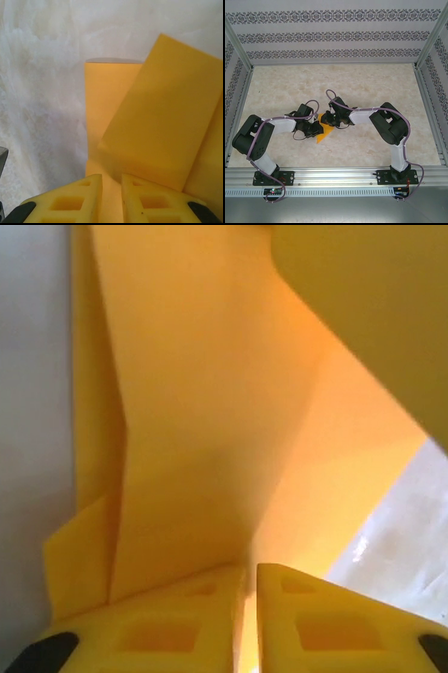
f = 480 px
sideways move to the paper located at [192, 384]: Left 0.008m
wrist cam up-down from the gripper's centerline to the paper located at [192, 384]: Up 0.045m
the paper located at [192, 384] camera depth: 0.069m
